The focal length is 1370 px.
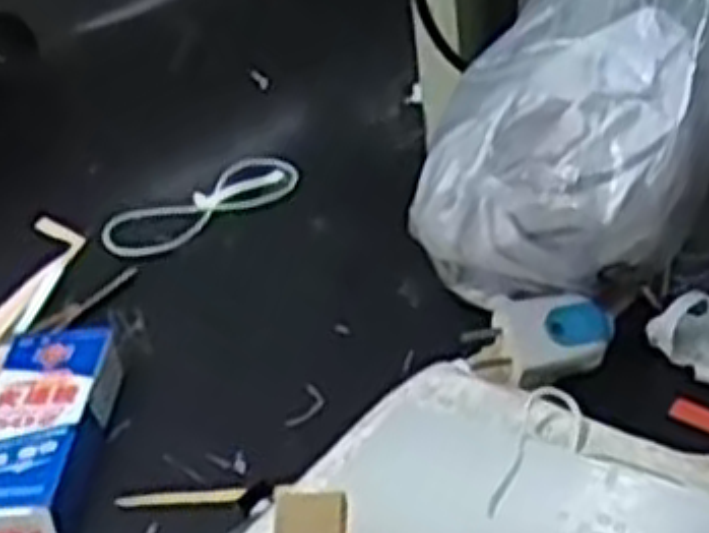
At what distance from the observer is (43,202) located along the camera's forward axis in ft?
2.217

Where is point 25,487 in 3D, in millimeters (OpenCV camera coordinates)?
(-111, 76, 497)

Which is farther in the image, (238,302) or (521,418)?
(238,302)

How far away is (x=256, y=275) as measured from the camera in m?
0.647

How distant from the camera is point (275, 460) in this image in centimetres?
52.9

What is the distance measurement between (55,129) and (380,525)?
344 millimetres

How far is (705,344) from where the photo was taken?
544mm

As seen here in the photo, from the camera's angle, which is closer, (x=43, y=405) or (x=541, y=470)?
(x=541, y=470)

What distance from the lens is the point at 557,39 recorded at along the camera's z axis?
0.561 meters

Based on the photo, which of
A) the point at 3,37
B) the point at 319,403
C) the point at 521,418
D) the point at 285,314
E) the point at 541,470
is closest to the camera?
the point at 541,470

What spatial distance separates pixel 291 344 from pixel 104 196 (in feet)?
0.485

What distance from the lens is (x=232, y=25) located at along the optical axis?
76.4 centimetres

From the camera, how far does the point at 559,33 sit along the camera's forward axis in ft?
1.847

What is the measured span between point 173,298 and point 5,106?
0.135m

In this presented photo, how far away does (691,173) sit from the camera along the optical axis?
541mm

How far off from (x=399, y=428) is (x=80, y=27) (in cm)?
35.4

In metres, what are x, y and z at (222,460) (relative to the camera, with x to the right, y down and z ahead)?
(-0.049, 0.073, 0.534)

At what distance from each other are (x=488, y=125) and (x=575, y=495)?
6.31 inches

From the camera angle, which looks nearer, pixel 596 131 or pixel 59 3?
pixel 596 131

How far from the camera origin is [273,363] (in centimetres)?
59.1

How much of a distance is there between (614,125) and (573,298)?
0.075 metres

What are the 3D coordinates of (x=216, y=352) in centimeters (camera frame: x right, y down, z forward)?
(-5.8, 3.7, 60.3)

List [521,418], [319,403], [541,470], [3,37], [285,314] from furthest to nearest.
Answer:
1. [3,37]
2. [285,314]
3. [319,403]
4. [521,418]
5. [541,470]
